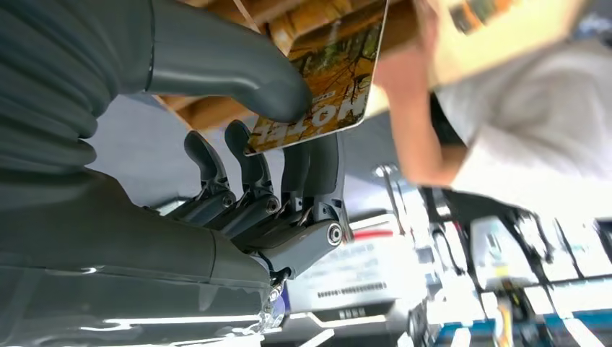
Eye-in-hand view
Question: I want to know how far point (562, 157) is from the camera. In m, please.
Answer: About 0.36 m.

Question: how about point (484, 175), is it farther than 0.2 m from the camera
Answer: Yes.

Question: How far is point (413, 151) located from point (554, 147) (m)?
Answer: About 0.17 m.

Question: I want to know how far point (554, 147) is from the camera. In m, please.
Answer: About 0.37 m.

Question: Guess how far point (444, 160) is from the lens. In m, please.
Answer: About 0.39 m.

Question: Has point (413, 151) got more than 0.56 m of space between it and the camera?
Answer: No.

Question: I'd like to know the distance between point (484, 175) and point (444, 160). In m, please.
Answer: About 0.05 m.

